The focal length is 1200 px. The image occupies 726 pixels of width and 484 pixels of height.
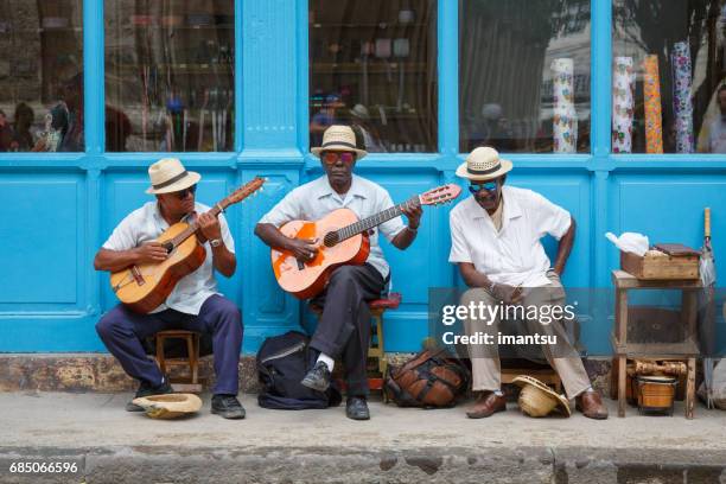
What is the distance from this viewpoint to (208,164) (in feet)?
22.6

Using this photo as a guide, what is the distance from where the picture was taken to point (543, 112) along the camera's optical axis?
709 centimetres

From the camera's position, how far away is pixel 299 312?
6.89 metres

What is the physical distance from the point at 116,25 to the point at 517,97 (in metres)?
2.41

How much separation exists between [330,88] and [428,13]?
2.38 feet

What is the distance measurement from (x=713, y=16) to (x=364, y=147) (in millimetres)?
2192

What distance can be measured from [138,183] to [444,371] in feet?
6.84

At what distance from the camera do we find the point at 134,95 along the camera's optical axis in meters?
7.12

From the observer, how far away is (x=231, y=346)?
20.3 ft

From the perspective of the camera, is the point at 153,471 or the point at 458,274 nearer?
the point at 153,471

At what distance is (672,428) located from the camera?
19.4 ft

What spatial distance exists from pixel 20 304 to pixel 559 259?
3.10 meters

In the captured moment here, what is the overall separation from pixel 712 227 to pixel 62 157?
374 cm

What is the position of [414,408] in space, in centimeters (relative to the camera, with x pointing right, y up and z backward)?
(28, -90, -645)

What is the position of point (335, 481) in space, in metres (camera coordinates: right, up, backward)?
(-0.13, -1.09, -5.48)

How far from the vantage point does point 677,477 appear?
5445 mm

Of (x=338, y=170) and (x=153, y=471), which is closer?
(x=153, y=471)

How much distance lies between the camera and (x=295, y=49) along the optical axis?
6801 mm

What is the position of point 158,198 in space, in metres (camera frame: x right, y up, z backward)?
(-1.10, 0.23, -6.41)

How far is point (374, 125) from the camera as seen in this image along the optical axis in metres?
7.12

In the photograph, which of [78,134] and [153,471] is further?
[78,134]
